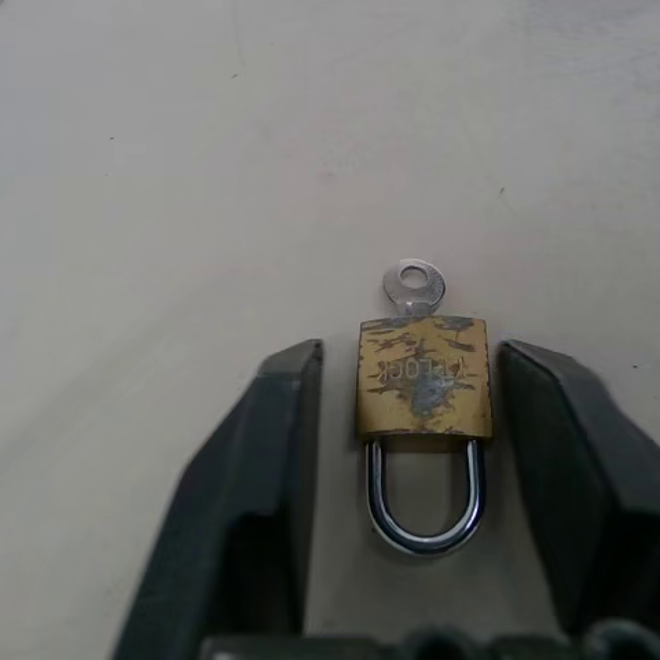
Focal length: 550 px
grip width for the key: 12 millimeters
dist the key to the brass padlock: 20 millimeters
